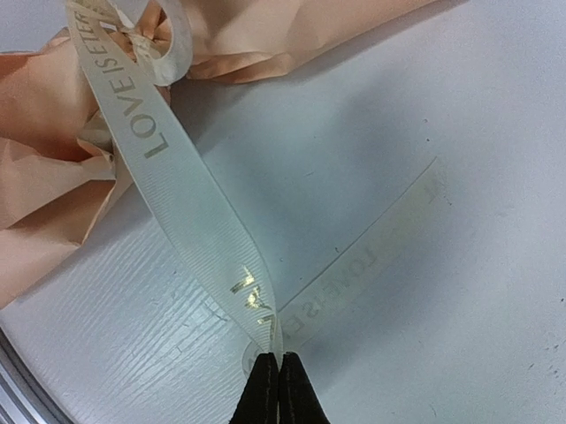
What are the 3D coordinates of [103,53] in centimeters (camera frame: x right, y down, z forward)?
(-6.8, -6.2, 9.5)

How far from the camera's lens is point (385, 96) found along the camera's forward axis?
0.568 feet

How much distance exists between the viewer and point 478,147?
6.76 inches

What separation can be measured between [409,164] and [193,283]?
143mm

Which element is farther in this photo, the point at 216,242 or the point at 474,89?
the point at 474,89

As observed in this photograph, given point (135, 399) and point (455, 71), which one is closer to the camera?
point (135, 399)

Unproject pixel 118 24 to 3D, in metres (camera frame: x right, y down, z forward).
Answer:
(-0.068, -0.082, 0.103)

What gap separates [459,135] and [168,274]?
0.657ft

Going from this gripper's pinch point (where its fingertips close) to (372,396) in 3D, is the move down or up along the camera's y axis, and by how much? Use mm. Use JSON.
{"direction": "down", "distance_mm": 60}

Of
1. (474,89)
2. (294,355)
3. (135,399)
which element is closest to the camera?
(294,355)

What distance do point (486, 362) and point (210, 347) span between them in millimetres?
184

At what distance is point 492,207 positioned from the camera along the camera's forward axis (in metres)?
0.168

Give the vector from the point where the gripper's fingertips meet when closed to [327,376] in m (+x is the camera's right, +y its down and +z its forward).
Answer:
(0.027, 0.044, 0.063)

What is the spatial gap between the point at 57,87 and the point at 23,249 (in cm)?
8.0

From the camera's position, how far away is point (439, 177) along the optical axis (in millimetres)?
169

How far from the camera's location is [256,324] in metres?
0.096

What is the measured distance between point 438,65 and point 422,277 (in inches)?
5.72

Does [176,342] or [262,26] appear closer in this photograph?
[262,26]

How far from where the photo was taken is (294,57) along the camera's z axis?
13.8cm

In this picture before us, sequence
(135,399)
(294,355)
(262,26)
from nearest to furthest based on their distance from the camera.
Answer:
(294,355) < (262,26) < (135,399)

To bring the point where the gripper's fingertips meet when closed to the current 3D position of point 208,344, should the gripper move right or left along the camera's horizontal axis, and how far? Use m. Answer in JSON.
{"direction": "left", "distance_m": 0.041}

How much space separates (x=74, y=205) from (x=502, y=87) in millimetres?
285

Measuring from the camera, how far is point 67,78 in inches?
4.36

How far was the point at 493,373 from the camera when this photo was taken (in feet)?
0.516

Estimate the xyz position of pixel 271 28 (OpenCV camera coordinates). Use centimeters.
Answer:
(-0.2, -7.9, 11.4)

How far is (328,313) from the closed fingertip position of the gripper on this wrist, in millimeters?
72

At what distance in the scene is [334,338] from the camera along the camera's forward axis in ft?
0.522
